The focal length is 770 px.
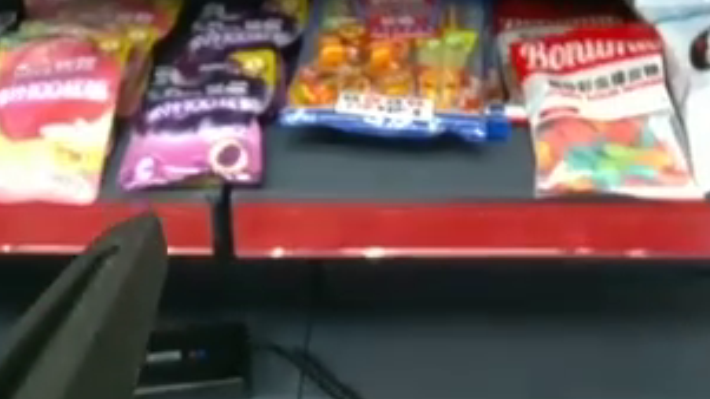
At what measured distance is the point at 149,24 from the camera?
74.3 cm

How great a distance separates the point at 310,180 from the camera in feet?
1.943

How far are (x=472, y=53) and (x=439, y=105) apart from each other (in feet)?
0.260

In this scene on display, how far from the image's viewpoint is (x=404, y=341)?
953mm

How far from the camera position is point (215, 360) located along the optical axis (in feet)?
2.974

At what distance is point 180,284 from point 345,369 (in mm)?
260

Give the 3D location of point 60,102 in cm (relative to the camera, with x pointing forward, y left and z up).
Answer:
(63.9, 23.1, 7.4)

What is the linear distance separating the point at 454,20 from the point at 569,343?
1.489 ft

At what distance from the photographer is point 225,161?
0.596 meters

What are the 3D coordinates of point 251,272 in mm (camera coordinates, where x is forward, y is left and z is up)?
(1043, 136, -101)

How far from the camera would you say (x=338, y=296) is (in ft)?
3.313

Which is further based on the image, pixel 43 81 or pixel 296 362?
pixel 296 362

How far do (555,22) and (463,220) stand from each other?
237 millimetres

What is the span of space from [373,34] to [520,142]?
0.160m

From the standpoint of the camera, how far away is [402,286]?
3.325 feet

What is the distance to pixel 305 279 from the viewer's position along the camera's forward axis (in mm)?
1032

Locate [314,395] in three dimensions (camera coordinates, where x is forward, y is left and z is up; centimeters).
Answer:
(90.2, 4.6, -23.4)

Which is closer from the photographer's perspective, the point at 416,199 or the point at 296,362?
the point at 416,199

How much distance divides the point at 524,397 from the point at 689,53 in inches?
17.73

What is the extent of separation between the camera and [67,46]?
67.7 cm
